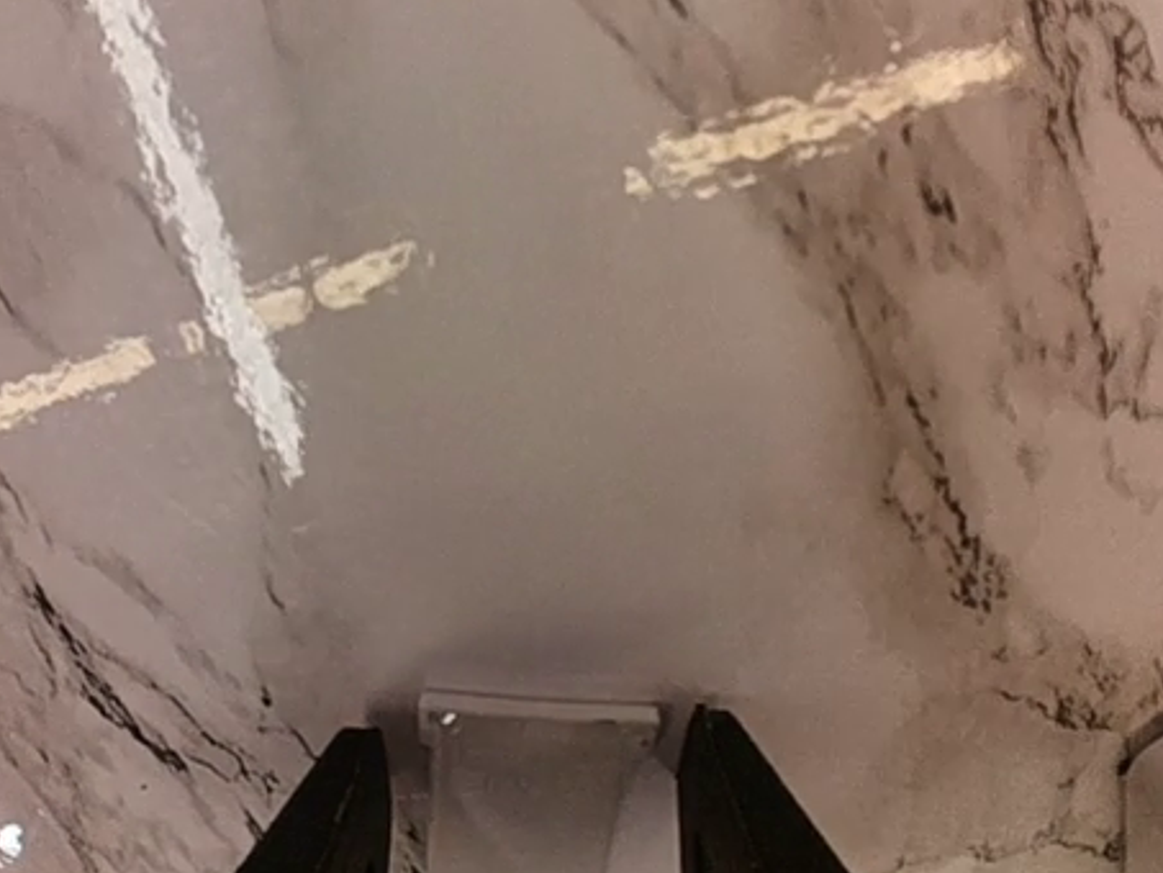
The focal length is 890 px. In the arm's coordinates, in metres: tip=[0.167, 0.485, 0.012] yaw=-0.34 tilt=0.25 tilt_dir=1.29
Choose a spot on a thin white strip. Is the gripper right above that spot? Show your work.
Thin white strip: pixel (170, 147)
Going straight down, the gripper lands at: (533, 751)
Error right in the image: about -0.035 m
Error up in the image: about 0.069 m
Image right, in the arm's axes = (cos(yaw), sin(yaw)) = (cos(-0.34), sin(-0.34)) = (0.943, -0.333)
Image up, in the arm's axes = (-sin(yaw), cos(yaw)) = (0.333, 0.943)
Move = error right * image right + error up * image up = -0.035 * (0.943, -0.333) + 0.069 * (0.333, 0.943) = (-0.010, 0.077) m
New position = tip + move = (0.167, 0.485) + (-0.010, 0.077) = (0.157, 0.562) m
Distance to move = sqrt((-0.010)^2 + 0.077^2) = 0.078 m
Lined up (within 0.02 m)? 0.078 >= 0.02, so no
